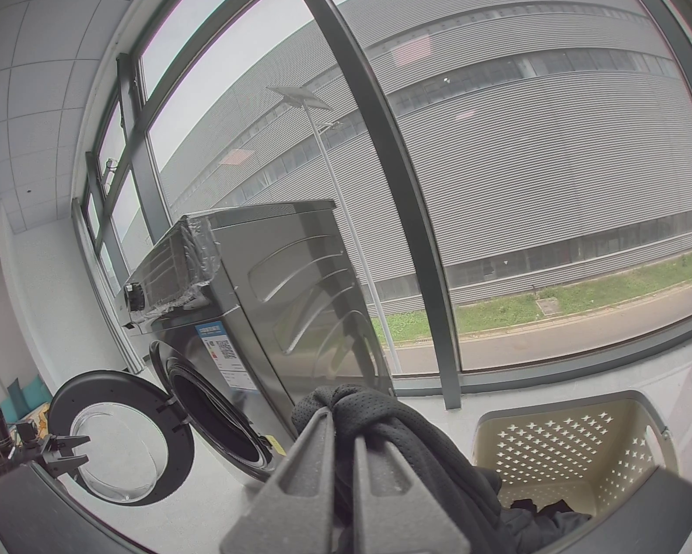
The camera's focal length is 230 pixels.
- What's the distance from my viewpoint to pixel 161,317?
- 301 mm.
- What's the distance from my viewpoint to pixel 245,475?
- 513 mm.
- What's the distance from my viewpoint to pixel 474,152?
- 586 mm.
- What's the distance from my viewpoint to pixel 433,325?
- 677 mm.
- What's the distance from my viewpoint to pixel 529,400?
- 622 mm.
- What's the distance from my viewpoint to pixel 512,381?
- 694 mm.
